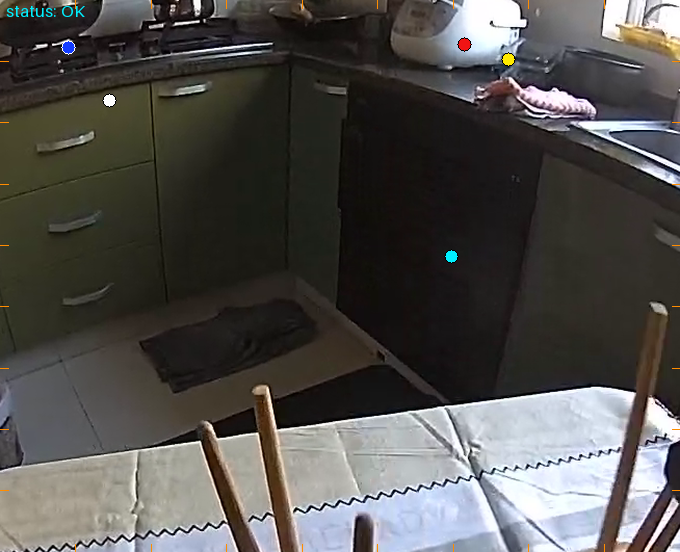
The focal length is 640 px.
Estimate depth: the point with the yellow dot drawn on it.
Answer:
I'd say 1.54 m.
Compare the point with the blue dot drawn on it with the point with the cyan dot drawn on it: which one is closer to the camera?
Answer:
Closer: the point with the cyan dot drawn on it
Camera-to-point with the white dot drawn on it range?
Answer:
Estimated at 1.49 m.
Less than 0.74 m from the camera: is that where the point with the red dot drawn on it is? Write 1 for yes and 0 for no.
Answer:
0
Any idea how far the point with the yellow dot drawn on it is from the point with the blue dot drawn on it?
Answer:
I get 1.18 m.
